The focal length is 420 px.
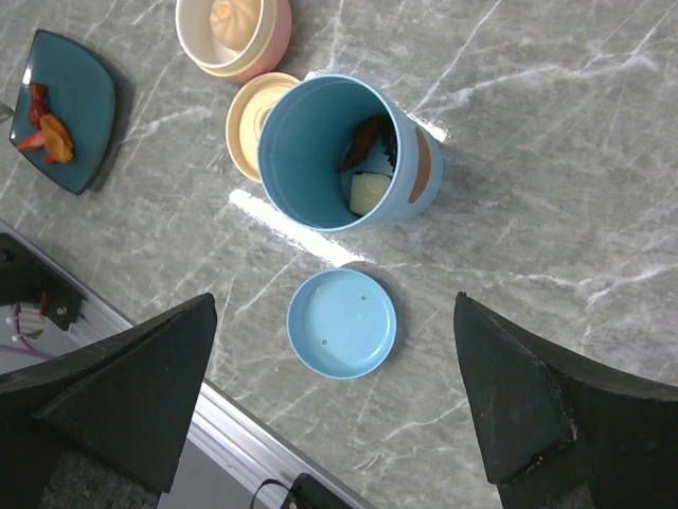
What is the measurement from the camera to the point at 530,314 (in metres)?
0.386

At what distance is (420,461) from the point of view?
443mm

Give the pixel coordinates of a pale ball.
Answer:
(225, 15)

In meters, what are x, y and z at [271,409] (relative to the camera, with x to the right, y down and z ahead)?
(-0.092, 0.193, 0.509)

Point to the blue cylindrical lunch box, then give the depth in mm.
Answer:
(318, 159), 382 mm

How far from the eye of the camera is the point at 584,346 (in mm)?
371

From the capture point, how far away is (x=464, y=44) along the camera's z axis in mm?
382

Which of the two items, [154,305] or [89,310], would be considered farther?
[89,310]

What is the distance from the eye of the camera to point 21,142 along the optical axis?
1.943ft

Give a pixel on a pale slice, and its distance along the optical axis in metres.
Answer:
(366, 180), 0.402 metres

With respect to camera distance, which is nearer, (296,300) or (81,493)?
(81,493)

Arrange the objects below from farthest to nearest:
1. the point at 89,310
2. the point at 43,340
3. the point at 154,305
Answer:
1. the point at 43,340
2. the point at 89,310
3. the point at 154,305

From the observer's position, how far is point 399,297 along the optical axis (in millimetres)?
431

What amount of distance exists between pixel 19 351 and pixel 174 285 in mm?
364

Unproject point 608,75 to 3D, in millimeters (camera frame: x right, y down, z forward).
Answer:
(218, -147, 343)

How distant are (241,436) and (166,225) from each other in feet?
0.944

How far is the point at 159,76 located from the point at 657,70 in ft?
1.721

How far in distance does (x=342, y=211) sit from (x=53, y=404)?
33.5 centimetres

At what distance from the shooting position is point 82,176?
22.08 inches

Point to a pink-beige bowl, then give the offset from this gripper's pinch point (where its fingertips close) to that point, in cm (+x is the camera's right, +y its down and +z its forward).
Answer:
[265, 37], offset (-7.4, -22.9, 25.6)

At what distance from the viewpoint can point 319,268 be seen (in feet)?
1.519
